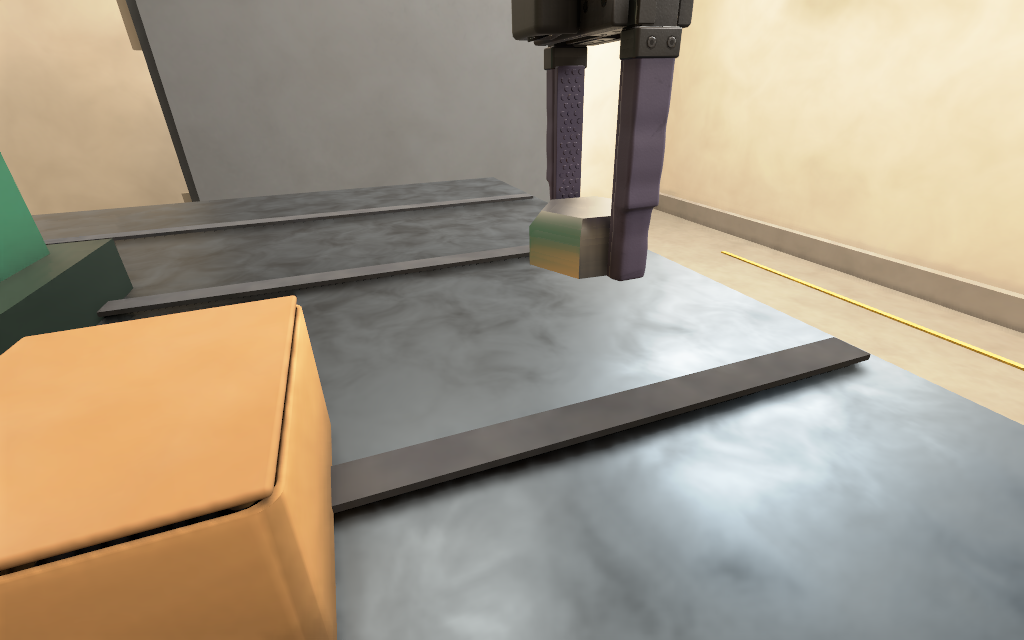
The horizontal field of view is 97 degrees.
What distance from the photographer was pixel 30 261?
43.4 centimetres

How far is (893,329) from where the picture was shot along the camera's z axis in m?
2.152

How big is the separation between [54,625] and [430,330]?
314 mm

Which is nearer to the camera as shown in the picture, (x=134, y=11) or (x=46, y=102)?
(x=134, y=11)

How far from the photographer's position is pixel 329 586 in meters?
0.185

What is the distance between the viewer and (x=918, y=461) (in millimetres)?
266

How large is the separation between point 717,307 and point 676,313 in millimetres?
46

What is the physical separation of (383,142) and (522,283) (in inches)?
65.73

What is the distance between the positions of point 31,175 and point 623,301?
4.019m

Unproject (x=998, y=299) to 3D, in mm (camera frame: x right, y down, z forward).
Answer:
(2295, -97, 2154)

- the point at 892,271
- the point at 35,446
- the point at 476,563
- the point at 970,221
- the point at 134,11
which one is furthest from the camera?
the point at 892,271

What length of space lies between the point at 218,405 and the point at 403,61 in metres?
2.007

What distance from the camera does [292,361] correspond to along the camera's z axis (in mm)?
207

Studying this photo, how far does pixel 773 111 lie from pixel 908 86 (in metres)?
0.835

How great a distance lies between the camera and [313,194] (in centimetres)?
103.1

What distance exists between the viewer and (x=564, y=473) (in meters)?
0.263

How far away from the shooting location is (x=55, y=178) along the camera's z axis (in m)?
2.898

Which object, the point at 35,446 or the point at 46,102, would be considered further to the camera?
the point at 46,102

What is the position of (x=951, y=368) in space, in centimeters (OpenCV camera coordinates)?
(178.0, 19.6, 184.8)

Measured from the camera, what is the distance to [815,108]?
290.9cm

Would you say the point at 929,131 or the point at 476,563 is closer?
the point at 476,563

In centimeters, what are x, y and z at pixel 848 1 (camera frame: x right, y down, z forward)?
(193.6, -183.3, 262.6)

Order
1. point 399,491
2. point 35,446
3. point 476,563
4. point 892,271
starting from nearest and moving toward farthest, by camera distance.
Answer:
point 35,446 < point 476,563 < point 399,491 < point 892,271
